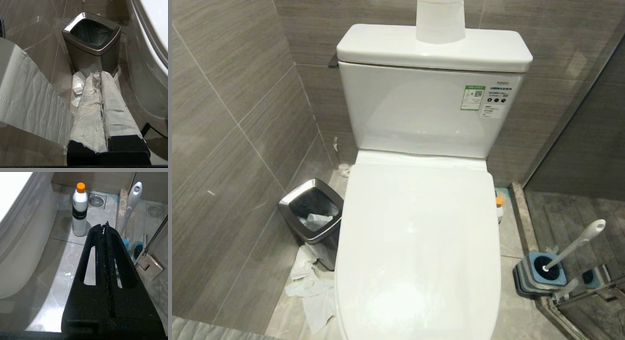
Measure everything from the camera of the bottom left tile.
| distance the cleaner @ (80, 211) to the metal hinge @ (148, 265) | 34.5 cm |
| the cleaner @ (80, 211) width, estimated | 5.8 cm |
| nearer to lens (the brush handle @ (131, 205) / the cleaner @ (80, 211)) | the brush handle |
